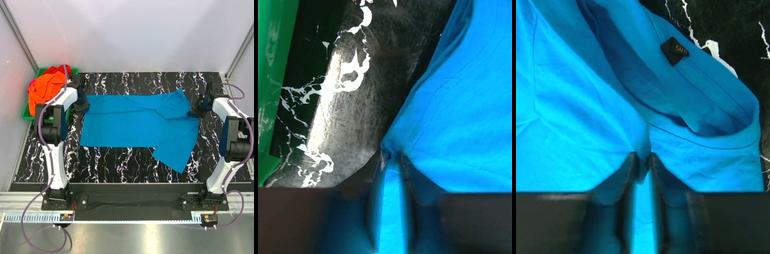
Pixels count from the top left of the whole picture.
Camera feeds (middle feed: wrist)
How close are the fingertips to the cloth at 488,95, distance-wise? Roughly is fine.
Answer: Distance is 0.08 m.
